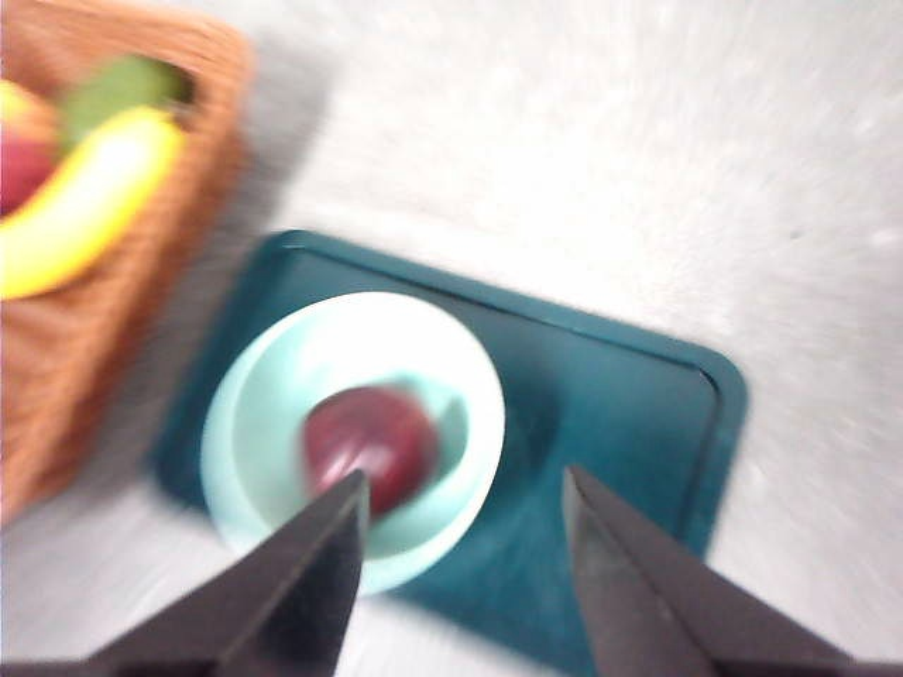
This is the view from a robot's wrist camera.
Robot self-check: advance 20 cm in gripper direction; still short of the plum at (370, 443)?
Nope.
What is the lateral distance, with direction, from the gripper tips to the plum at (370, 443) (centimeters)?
3.7 cm left.
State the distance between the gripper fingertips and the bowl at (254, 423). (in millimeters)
Approximately 182 mm.
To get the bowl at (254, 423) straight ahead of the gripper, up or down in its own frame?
Down.
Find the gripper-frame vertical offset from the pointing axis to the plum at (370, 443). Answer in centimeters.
5.9 cm down.
